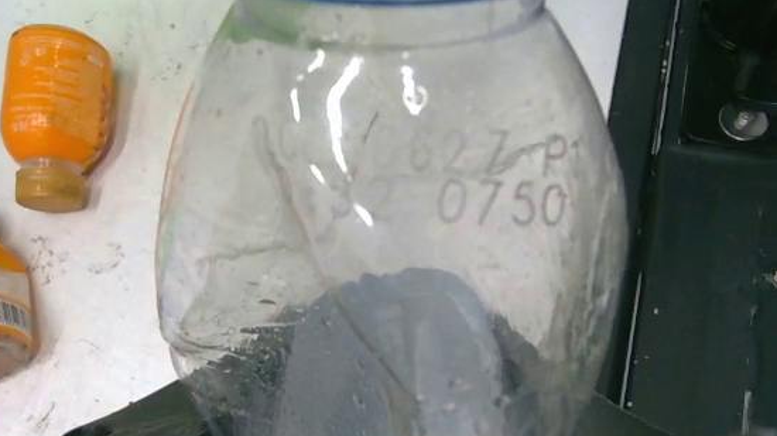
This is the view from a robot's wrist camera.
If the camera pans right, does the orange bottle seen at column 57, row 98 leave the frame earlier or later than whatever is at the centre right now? earlier
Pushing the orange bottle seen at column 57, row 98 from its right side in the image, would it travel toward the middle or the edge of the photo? the edge
